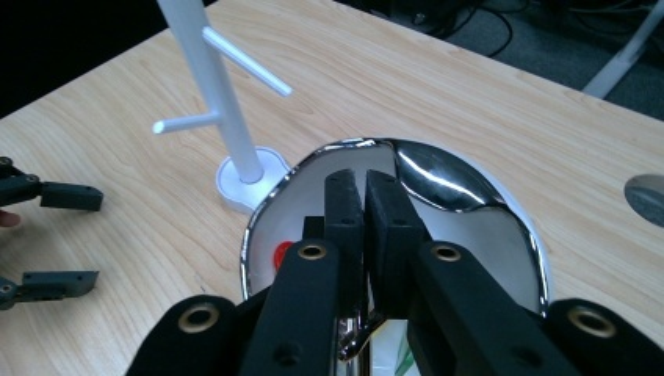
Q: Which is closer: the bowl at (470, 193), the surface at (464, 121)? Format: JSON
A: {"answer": "bowl at (470, 193)"}
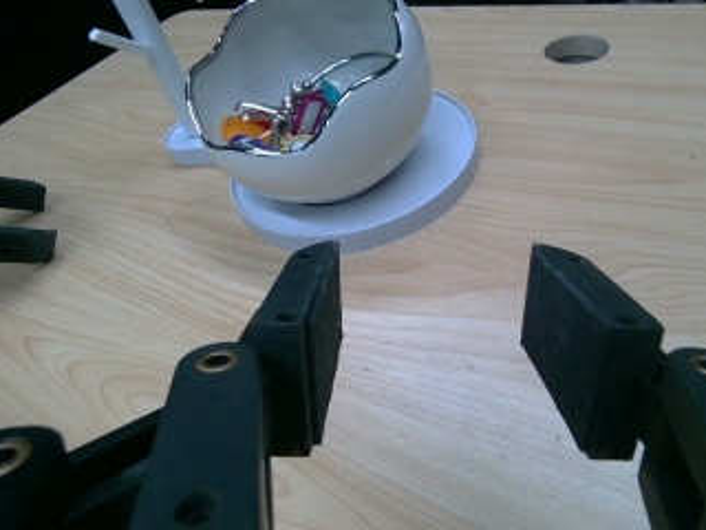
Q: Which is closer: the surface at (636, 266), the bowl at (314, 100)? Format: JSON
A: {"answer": "surface at (636, 266)"}
